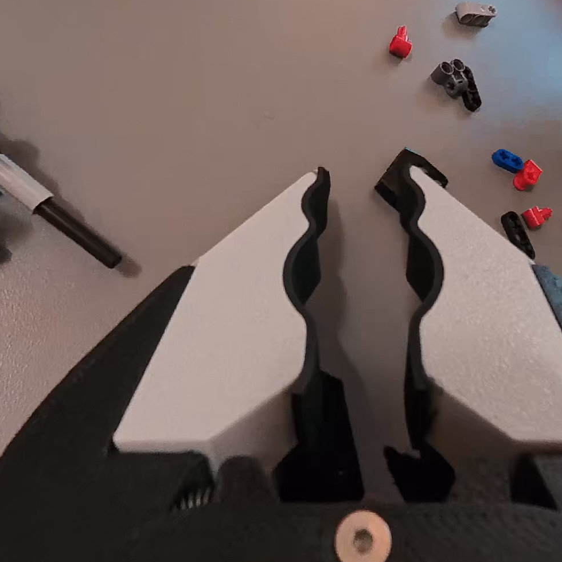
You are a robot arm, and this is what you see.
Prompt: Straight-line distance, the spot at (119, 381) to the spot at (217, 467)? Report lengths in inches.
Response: 0.8

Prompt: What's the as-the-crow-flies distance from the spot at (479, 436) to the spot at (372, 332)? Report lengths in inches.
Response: 3.8

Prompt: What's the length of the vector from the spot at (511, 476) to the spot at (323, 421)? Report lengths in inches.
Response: 3.6

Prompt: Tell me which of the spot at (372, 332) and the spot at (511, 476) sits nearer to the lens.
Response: spot at (511, 476)

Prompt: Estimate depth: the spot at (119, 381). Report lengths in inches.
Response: 3.1

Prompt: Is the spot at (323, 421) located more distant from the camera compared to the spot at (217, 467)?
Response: yes

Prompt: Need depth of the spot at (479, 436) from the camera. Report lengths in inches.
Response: 2.5

